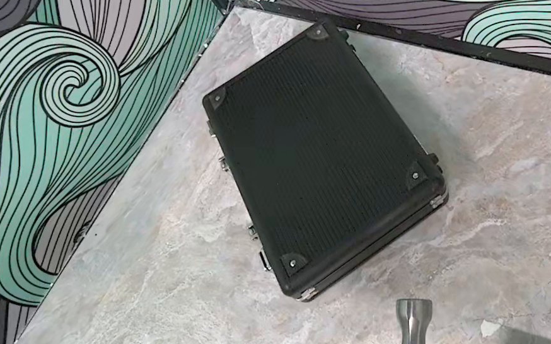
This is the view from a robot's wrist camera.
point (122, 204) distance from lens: 704 mm
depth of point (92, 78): 735 mm
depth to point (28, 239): 744 mm
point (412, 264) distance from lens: 471 mm
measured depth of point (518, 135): 470 mm
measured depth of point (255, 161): 554 mm
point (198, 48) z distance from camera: 845 mm
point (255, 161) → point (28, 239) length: 378 mm
